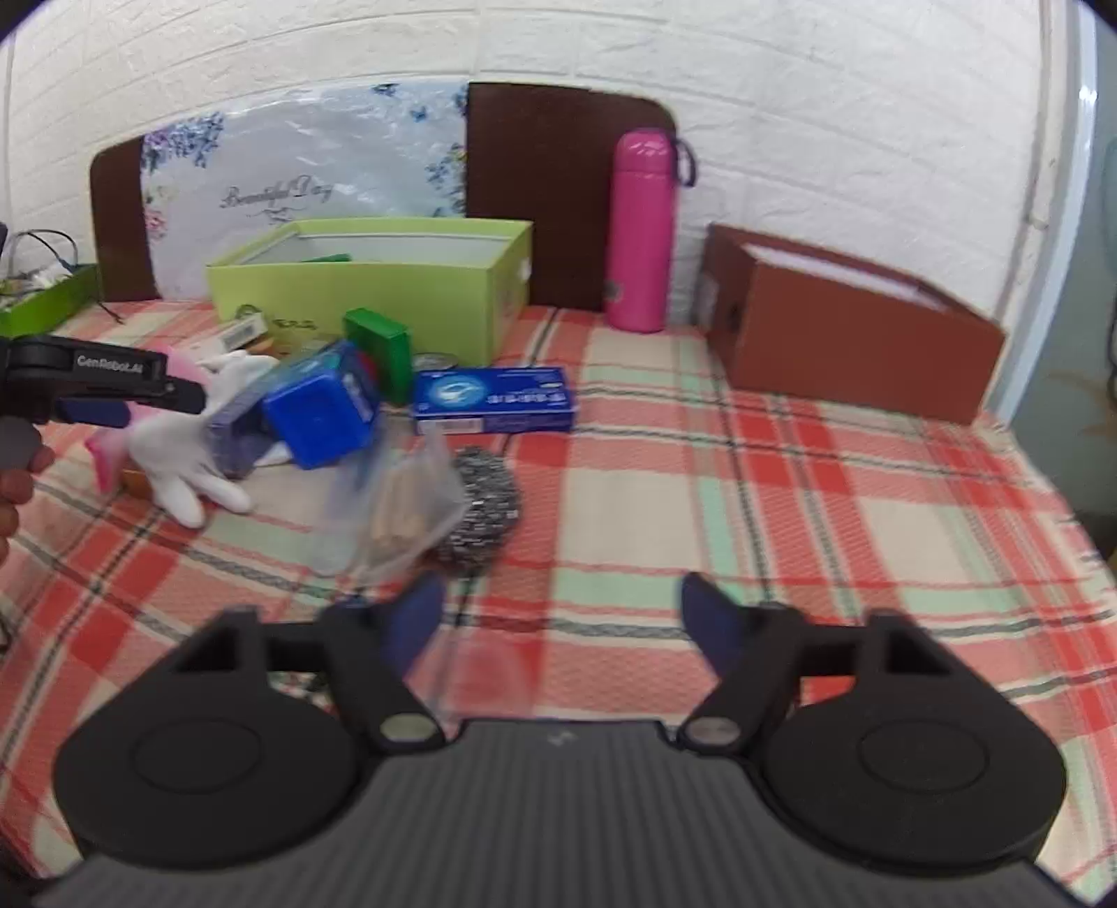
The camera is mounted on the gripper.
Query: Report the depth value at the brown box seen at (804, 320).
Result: approx. 37.4 centimeters
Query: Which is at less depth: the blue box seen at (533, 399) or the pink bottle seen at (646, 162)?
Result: the blue box
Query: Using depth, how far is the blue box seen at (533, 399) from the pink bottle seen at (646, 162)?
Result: approx. 25.5 centimeters
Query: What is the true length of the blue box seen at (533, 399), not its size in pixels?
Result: approx. 11.1 centimeters
